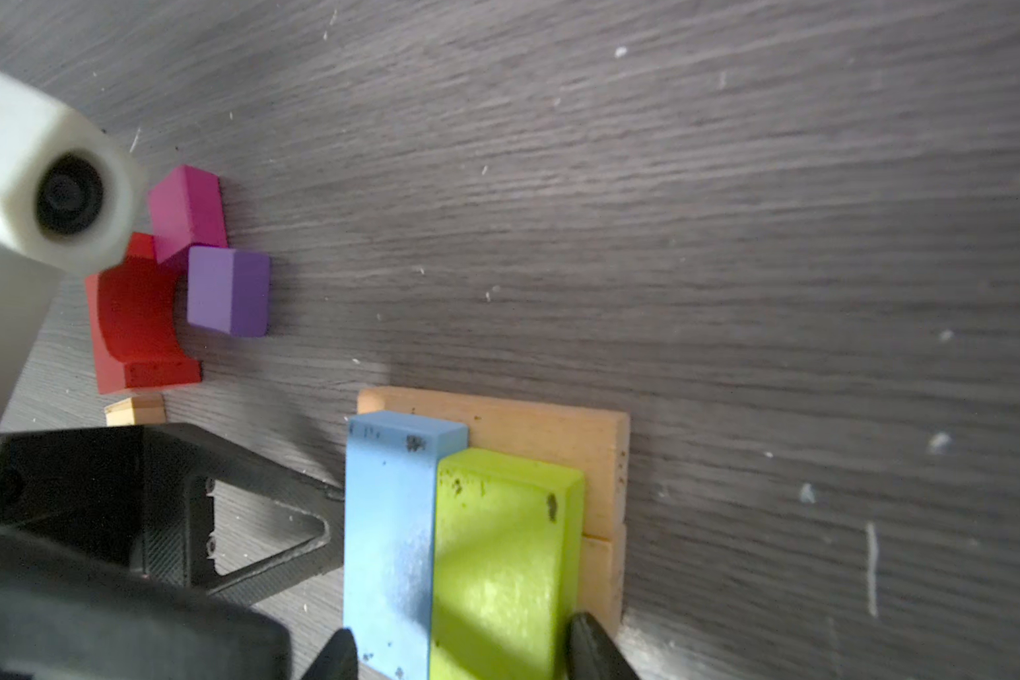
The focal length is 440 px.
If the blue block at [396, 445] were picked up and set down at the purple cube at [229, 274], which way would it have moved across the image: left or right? left
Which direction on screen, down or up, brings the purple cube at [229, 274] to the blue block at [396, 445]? down
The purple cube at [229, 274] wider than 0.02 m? Yes.
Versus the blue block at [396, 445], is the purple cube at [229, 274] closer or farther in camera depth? farther
